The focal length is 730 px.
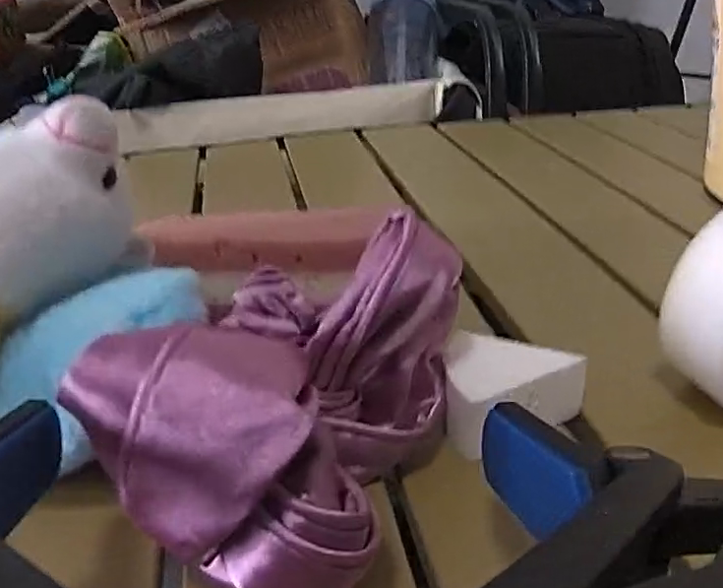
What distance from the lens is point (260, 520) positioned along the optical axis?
0.136 metres

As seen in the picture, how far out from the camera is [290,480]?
0.139 metres

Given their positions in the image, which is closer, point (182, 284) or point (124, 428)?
point (124, 428)

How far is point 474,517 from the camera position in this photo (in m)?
0.183

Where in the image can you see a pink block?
(265, 237)

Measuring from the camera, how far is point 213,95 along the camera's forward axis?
0.592 m

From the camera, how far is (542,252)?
1.092 feet

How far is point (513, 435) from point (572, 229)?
9.52 inches

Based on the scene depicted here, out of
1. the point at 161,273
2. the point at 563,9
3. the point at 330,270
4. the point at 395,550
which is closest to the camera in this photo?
the point at 395,550

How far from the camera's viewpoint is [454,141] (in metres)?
0.517

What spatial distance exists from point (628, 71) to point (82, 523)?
773 mm

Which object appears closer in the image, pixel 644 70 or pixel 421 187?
pixel 421 187

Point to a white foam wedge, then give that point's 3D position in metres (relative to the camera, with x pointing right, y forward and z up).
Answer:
(515, 380), at (0.045, 0.208, -0.025)

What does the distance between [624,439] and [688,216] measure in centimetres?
19.8

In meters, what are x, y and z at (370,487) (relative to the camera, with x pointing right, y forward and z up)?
(0.003, 0.195, -0.052)

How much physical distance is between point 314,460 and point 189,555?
3.3cm

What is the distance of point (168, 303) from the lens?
184 millimetres

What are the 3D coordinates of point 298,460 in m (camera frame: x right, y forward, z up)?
(-0.012, 0.138, -0.032)

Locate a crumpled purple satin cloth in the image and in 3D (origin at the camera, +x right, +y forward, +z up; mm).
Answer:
[265,415], at (-17, 133, -22)

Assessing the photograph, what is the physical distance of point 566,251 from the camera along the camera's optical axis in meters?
0.331
